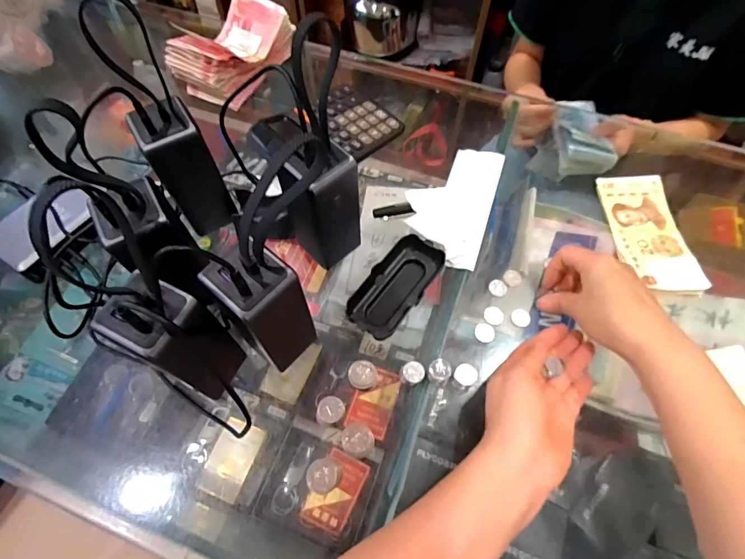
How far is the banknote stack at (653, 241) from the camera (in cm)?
44.1
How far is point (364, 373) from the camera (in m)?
0.36
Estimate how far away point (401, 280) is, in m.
0.39
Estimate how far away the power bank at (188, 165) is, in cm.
37.8
